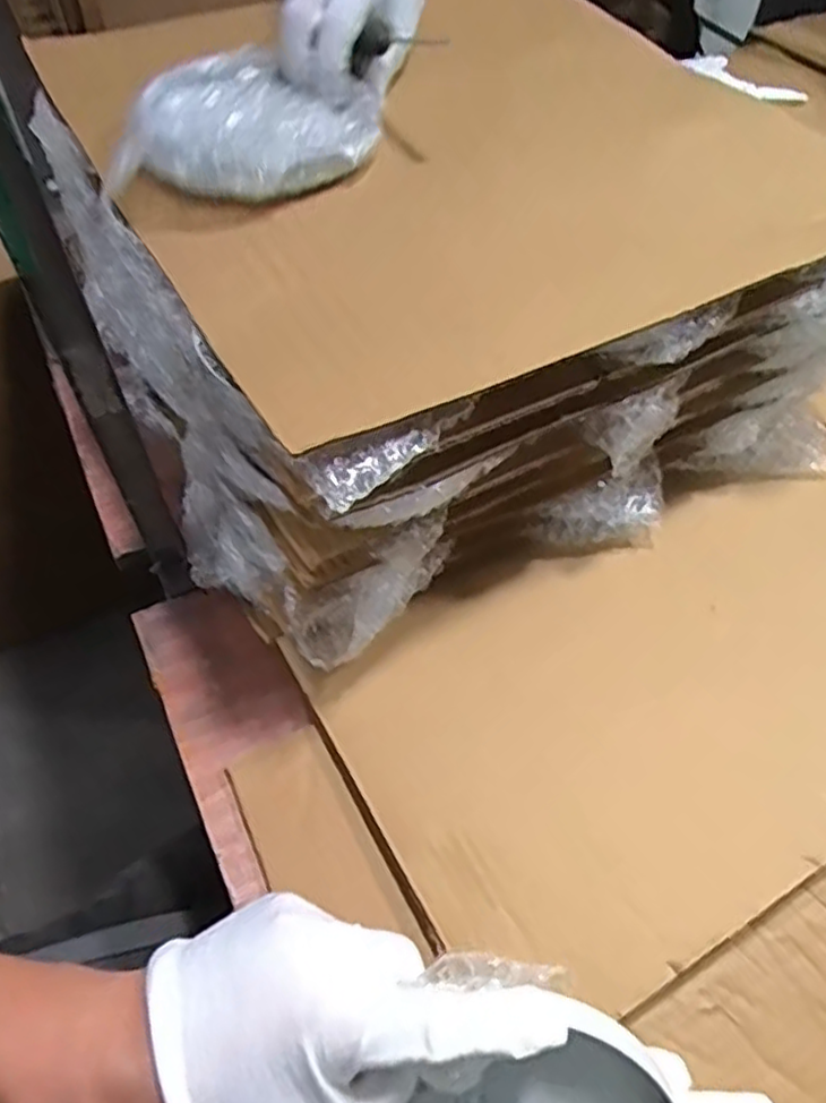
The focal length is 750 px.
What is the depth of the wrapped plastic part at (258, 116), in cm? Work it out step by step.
Edges: (125, 123), (379, 130)
Physical size ~ 14.7 cm
Size in pixels = sqrt((379 - 125)**2 + (130 - 123)**2) = 254 px
Depth = focal length * physical size / size in pixels = 750 * 14.7 / 254 = 43.4 cm
